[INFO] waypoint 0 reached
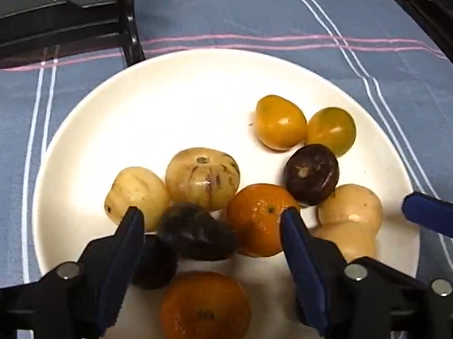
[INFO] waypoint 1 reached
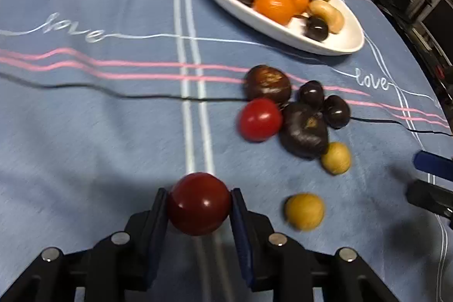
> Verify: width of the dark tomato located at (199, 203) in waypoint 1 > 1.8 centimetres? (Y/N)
Y.
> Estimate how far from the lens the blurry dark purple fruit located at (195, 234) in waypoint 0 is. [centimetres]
The depth is 14.3 centimetres.
